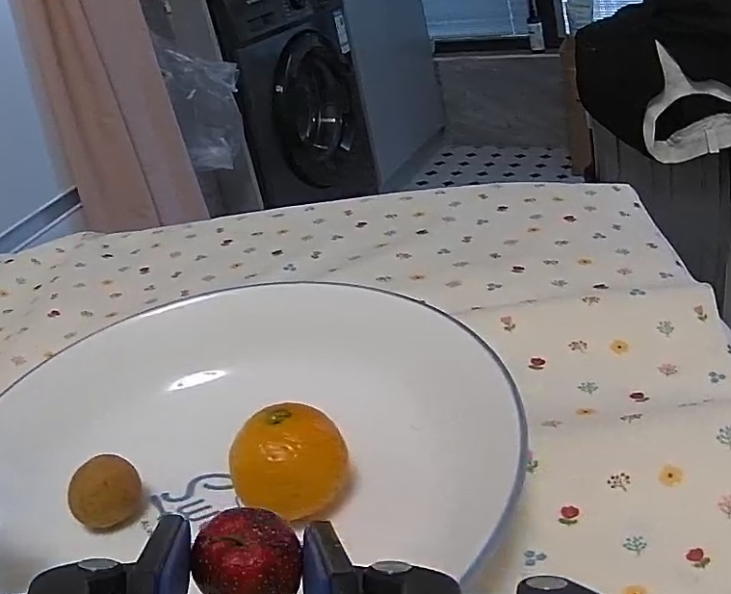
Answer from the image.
How far into the scene is the point at (549,365), counting from the camera (cm)?
=> The image puts the point at (549,365) at a depth of 28.8 cm.
Can you see whether the point at (618,556) or the point at (352,35) is farther from the camera?
=> Between the point at (618,556) and the point at (352,35), the greater distance from the camera belongs to the point at (352,35).
How far is the point at (145,383) from where the picture was taken (cm)?
=> From where the picture was taken, the point at (145,383) is about 29.1 cm away.
Measure the straight-line distance from the point at (145,383) to the point at (504,147). Answer in cm.
=> The straight-line distance between the point at (145,383) and the point at (504,147) is 258.0 cm.
Does the point at (25,20) lie beyond 200 cm of the camera? Return a boolean.
=> False
From the camera, how far is the point at (504,147) (cm)?
=> The image puts the point at (504,147) at a depth of 271.5 cm.
What's the z-distance of the point at (490,427) from the camera (cm)?
=> The point at (490,427) lies at roughly 21.8 cm from the camera.
Roughly how far is the point at (490,427) from the point at (549,365) in the actual scene (cm)?
=> distance from the point at (490,427) to the point at (549,365) is roughly 8.0 cm
